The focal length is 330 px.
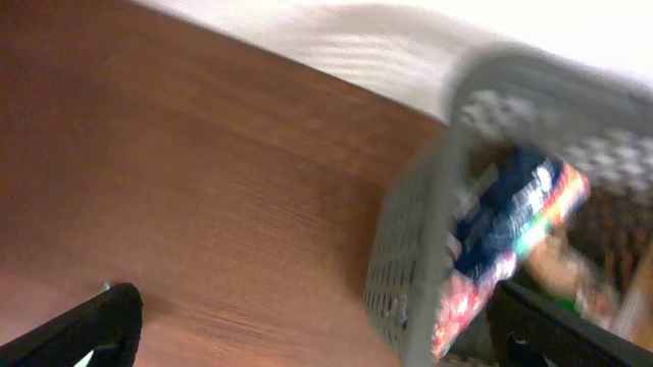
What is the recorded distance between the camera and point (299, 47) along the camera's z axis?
50.8 centimetres

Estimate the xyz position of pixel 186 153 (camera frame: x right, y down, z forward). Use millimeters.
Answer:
(-201, -44, 473)

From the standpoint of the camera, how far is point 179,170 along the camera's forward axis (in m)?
0.465

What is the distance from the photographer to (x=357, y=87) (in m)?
0.554

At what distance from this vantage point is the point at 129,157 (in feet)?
1.497

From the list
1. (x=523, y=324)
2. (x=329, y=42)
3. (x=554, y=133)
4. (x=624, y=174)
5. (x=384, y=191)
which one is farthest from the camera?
(x=384, y=191)

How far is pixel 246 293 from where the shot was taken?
444 millimetres

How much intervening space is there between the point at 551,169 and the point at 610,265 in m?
0.229

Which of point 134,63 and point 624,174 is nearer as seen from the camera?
point 624,174

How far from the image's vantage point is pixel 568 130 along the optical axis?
1.054 ft

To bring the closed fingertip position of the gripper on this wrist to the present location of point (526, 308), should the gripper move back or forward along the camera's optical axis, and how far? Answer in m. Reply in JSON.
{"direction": "back", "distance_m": 0.022}

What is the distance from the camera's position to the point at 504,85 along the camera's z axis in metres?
0.275

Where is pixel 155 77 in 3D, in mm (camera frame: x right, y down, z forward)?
(-256, -159, 491)

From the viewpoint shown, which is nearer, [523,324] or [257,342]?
[523,324]

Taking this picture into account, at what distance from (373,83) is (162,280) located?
1.382 ft

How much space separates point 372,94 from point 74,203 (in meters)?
0.462

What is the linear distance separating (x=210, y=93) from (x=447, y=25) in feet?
1.121

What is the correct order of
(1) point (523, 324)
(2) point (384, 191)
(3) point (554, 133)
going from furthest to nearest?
(2) point (384, 191) > (3) point (554, 133) > (1) point (523, 324)

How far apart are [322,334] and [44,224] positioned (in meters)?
0.387

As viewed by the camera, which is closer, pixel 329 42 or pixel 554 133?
pixel 554 133

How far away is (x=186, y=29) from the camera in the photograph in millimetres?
520

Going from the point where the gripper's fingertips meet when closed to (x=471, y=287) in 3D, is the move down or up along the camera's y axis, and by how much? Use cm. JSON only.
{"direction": "down", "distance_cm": 8.3}

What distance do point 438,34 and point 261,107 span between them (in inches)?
10.59

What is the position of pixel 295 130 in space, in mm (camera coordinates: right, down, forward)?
(-49, -83, 514)

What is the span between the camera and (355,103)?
54.7 cm

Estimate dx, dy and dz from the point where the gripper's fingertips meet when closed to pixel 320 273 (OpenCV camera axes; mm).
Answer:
(-8, 93, 374)

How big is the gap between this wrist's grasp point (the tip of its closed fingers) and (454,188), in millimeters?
159
